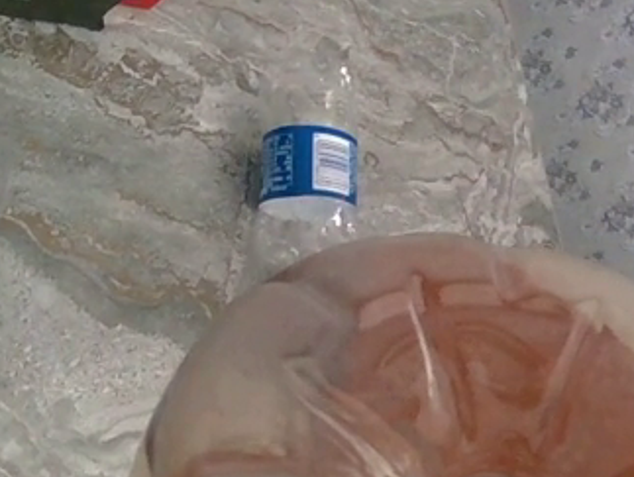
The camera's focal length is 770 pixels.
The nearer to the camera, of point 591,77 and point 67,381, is point 67,381.
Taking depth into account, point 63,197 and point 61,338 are 7.1 centimetres apart.
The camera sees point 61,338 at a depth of 38.0 centimetres.
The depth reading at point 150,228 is 42.7 centimetres.
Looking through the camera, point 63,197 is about 40.0 centimetres away.
